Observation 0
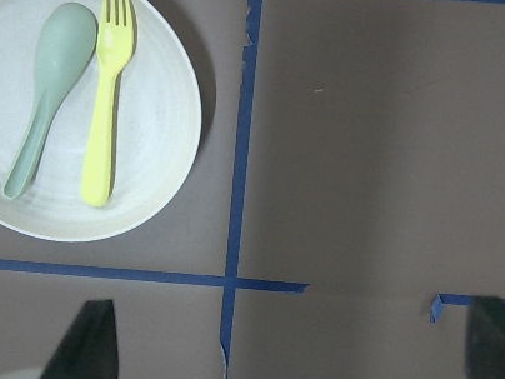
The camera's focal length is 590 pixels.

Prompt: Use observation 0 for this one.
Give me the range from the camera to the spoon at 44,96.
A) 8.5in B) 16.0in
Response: B

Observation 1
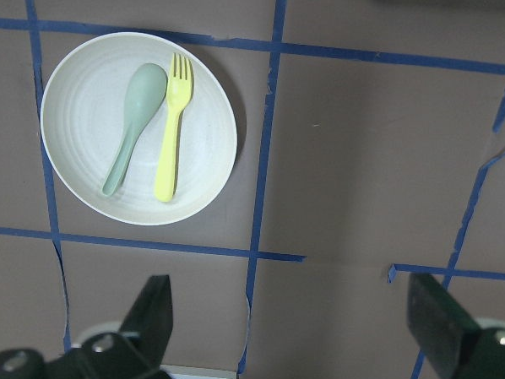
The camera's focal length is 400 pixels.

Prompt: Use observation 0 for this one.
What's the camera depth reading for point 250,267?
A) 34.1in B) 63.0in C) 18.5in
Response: C

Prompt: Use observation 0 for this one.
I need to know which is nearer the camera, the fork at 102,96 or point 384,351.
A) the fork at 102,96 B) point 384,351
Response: A

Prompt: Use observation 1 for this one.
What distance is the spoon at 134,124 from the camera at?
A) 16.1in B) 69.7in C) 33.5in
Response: A

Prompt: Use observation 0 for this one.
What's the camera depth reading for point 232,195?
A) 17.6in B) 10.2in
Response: A

